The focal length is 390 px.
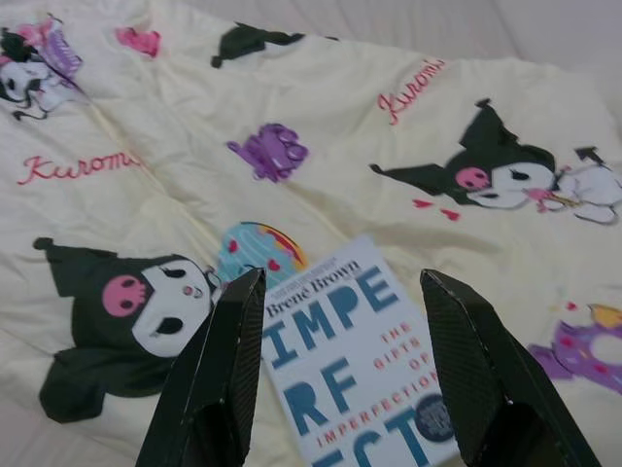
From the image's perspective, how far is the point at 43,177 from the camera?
461mm

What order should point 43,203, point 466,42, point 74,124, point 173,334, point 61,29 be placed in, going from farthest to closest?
point 466,42 → point 61,29 → point 74,124 → point 43,203 → point 173,334

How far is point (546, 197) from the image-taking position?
444 millimetres

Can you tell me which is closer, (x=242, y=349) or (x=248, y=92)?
(x=242, y=349)

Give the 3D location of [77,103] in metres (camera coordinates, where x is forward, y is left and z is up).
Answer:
(0.523, 0.310, 0.169)

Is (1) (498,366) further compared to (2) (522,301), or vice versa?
(2) (522,301)

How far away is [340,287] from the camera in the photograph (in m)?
0.377

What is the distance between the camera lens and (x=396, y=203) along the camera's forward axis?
45.0 cm

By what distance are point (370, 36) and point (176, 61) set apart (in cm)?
35.1

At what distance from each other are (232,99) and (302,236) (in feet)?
0.763

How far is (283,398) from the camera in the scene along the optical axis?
336 mm

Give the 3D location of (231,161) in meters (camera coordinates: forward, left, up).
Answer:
(0.485, 0.098, 0.086)

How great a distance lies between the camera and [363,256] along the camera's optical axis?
1.281ft

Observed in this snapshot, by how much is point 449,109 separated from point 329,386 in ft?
1.351

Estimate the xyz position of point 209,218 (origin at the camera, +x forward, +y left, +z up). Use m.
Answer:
(0.437, 0.113, 0.015)

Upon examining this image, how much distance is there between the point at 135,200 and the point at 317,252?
0.216 meters

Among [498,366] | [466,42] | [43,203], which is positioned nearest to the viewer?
[498,366]

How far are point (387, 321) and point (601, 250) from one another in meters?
0.226

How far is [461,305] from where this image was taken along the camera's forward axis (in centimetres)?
8.7

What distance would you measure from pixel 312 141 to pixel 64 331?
0.337 m

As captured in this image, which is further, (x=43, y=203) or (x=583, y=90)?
(x=583, y=90)

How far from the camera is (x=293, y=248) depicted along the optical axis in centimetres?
42.7

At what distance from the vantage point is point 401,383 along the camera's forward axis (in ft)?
1.044
